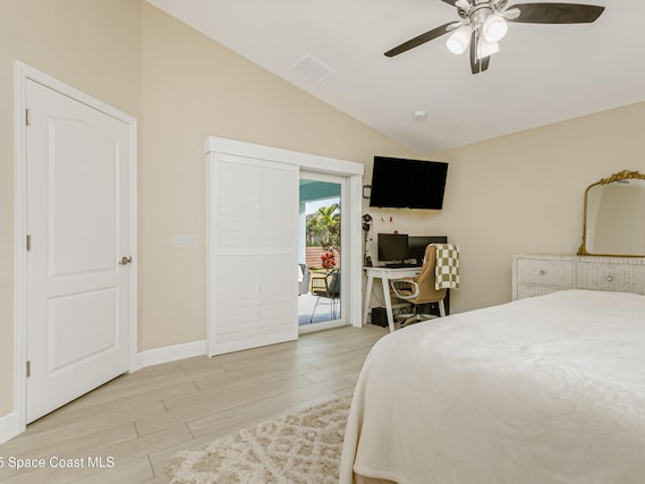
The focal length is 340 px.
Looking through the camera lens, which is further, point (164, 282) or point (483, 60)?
point (164, 282)

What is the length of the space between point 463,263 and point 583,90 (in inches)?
90.0

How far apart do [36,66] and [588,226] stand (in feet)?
15.5

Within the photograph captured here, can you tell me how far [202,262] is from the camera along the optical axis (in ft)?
10.7

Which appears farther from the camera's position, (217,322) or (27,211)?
(217,322)

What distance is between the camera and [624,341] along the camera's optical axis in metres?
1.25

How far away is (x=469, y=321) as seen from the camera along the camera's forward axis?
1.54 metres

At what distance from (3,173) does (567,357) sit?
2.76 m

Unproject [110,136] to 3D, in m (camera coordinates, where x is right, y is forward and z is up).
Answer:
(-1.62, 2.62, 0.80)

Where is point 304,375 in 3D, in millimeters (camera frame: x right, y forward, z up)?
(-144, 2730, -1072)

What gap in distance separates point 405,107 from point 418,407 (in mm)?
3557

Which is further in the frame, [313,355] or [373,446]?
[313,355]

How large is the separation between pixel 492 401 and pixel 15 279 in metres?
2.43

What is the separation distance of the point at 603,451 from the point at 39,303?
106 inches

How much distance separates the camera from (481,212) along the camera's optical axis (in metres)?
4.37

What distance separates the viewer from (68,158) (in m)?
2.28

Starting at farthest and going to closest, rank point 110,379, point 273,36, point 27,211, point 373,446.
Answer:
point 273,36
point 110,379
point 27,211
point 373,446

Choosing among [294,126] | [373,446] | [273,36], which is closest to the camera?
[373,446]

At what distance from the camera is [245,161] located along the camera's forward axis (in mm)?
3401

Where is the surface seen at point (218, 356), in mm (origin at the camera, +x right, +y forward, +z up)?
(-973, 3190, -1070)

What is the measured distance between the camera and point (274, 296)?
360 centimetres

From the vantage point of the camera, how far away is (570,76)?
3.00 m

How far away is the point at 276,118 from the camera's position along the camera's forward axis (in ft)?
12.2
